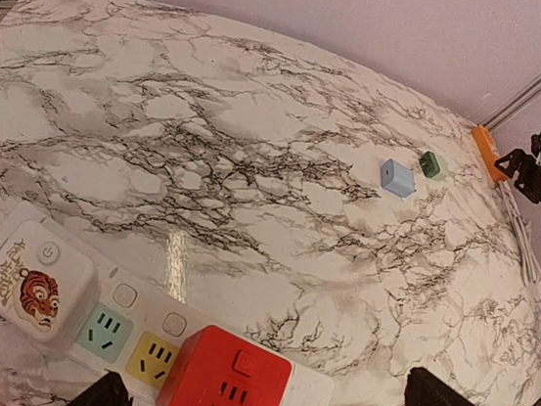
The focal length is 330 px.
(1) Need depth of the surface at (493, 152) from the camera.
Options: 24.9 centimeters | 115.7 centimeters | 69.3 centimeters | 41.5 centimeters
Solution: 69.3 centimeters
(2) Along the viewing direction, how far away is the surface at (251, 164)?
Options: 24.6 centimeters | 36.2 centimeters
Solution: 36.2 centimeters
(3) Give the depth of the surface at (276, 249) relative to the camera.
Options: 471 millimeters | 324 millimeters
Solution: 324 millimeters
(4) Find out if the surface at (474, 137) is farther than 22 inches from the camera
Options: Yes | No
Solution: Yes
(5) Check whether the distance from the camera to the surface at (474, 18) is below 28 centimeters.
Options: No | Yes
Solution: No
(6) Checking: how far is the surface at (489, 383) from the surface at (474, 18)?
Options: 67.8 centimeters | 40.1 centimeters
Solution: 67.8 centimeters
